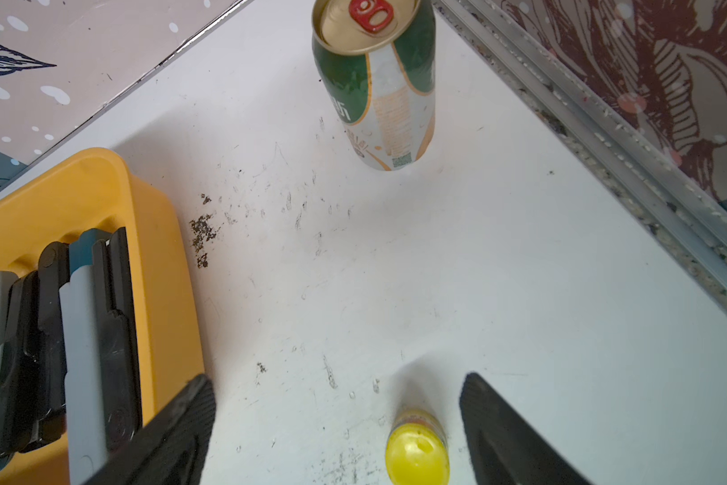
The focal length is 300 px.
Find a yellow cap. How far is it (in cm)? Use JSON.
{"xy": [418, 462], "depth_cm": 15.7}
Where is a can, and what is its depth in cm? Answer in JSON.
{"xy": [373, 14], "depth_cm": 14.3}
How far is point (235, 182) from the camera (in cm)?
28.4
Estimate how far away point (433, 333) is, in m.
0.20
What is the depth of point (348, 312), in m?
0.22
